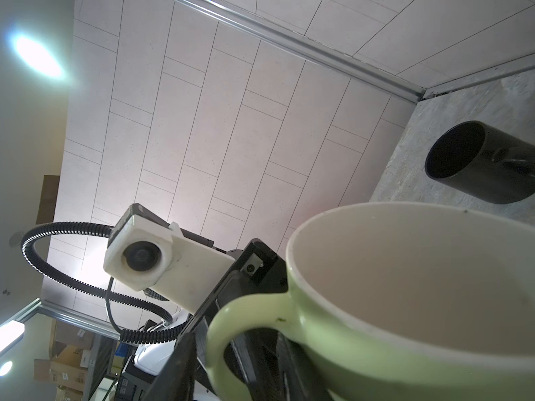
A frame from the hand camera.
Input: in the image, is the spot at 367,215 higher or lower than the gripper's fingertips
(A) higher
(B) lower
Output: A
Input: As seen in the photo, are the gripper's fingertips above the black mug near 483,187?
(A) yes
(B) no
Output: B
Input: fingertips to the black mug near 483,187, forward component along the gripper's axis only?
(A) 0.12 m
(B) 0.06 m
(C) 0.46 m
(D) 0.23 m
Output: D
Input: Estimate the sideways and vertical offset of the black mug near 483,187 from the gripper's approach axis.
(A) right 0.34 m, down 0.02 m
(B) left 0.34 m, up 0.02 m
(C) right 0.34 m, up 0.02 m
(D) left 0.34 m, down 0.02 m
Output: A
